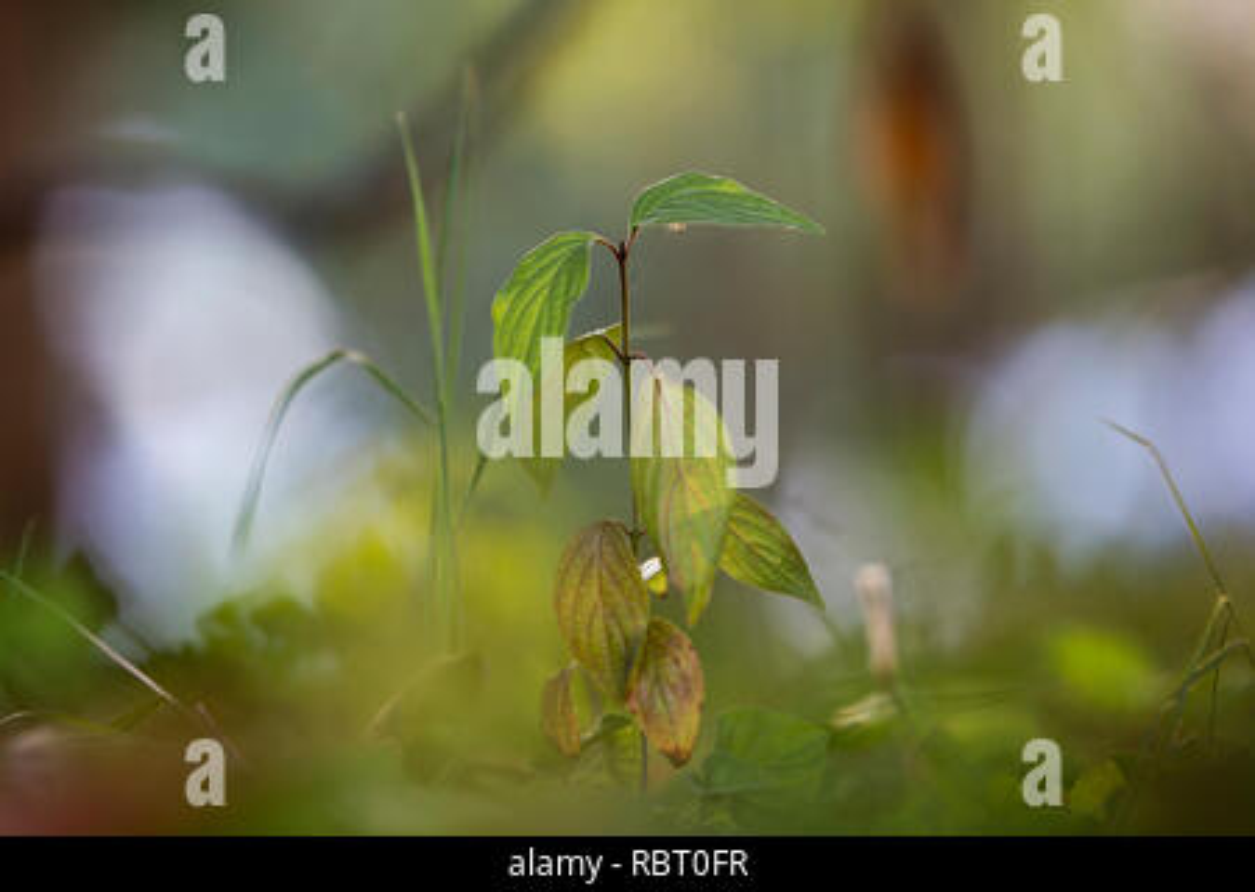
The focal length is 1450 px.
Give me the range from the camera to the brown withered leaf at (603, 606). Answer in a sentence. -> The camera depth at the brown withered leaf at (603, 606) is 327 mm.
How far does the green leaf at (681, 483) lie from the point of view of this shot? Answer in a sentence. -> The range from the camera to the green leaf at (681, 483) is 317 mm.
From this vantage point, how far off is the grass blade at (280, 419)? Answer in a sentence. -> The z-distance from the camera to the grass blade at (280, 419) is 404 mm.
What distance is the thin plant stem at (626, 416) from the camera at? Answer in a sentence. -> The thin plant stem at (626, 416) lies at roughly 358 mm from the camera.
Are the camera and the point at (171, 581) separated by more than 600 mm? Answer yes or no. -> No
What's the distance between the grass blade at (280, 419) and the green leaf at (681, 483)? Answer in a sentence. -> The distance from the grass blade at (280, 419) to the green leaf at (681, 483) is 140 mm.
